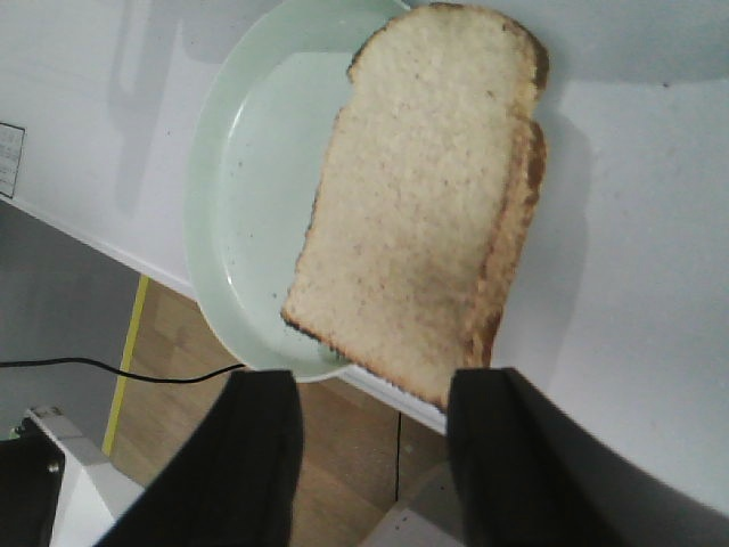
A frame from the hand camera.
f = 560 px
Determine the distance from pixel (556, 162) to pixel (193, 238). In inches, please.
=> 8 in
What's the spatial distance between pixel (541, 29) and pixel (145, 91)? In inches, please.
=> 12 in
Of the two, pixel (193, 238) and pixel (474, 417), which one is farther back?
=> pixel (193, 238)
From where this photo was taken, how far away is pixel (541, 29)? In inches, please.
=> 9 in
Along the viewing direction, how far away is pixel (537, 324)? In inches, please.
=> 9 in
